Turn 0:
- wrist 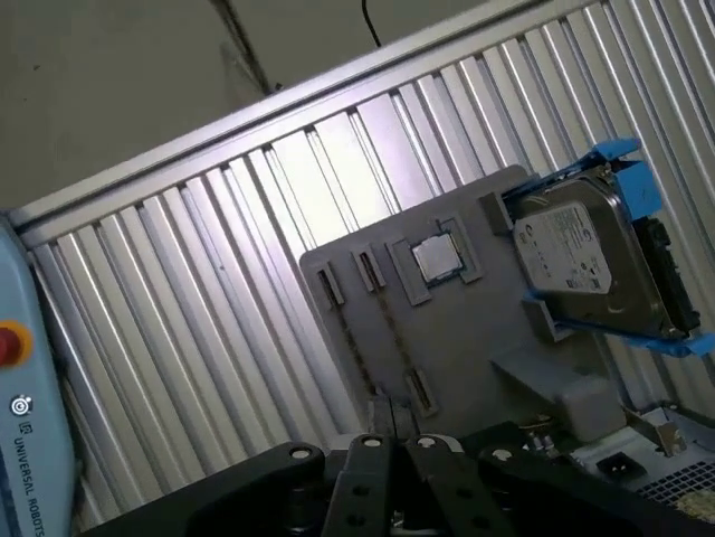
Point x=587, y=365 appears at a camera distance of 37.5 cm.
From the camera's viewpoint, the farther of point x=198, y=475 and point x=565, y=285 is point x=198, y=475.
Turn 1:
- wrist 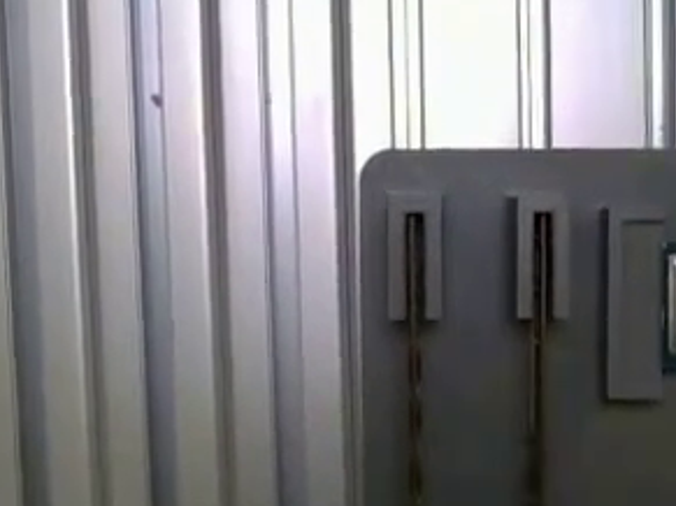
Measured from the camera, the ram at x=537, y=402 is 27.1 cm away.
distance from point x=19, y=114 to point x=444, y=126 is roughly 13.0 cm
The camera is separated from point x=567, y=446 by 27.3 cm.
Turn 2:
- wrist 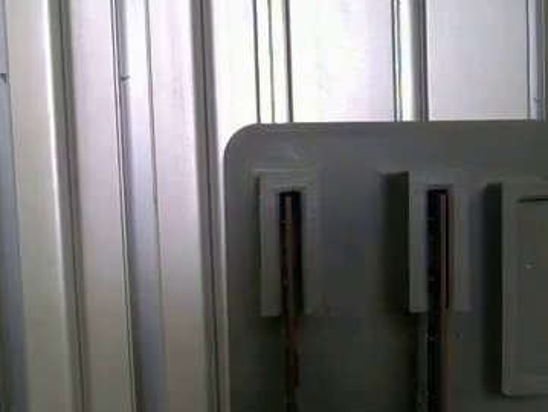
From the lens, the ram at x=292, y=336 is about 16.1 cm away.
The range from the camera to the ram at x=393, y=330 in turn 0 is 36.8 cm.
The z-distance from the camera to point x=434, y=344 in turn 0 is 36.9 cm.
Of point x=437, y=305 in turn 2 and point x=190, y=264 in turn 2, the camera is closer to point x=437, y=305 in turn 2.
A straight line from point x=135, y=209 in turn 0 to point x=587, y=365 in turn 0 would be 40.8 cm long.
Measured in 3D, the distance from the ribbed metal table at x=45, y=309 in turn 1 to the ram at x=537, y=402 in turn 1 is 15.4 cm.
